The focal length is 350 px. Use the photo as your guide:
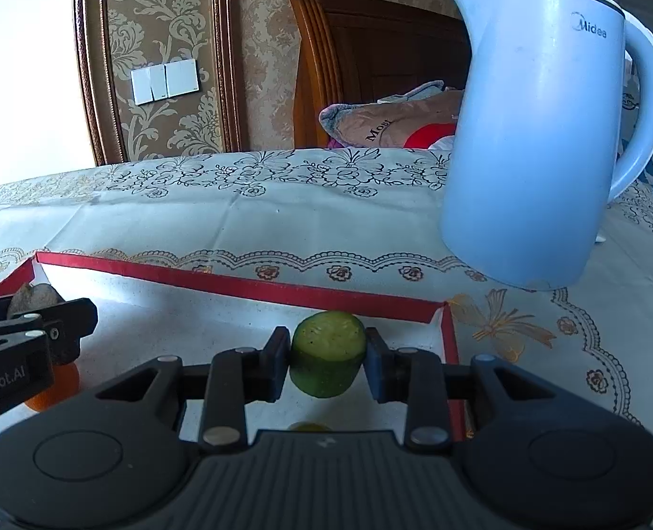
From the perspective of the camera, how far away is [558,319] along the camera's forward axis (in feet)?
0.70

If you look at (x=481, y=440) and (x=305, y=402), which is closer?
(x=481, y=440)

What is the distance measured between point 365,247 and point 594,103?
0.700 feet

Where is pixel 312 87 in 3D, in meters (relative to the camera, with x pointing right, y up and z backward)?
(-0.041, 0.539, -0.982)

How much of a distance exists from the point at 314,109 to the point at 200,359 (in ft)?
3.23

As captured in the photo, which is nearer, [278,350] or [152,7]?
[278,350]

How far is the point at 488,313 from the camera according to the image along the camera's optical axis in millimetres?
222

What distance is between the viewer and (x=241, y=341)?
20.3 centimetres

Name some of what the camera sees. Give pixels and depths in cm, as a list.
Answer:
- green fruit [328, 352]: 12.4 cm

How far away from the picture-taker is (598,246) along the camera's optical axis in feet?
0.94

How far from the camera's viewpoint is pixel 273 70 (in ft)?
3.21

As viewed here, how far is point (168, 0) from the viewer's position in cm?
61.8

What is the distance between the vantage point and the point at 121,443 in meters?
0.05

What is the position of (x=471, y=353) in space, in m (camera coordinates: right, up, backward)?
(0.086, -0.054, -0.195)

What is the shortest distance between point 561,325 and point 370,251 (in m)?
0.16

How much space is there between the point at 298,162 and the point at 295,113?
0.73 meters

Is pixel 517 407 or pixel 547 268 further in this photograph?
pixel 547 268

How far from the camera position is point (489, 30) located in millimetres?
187
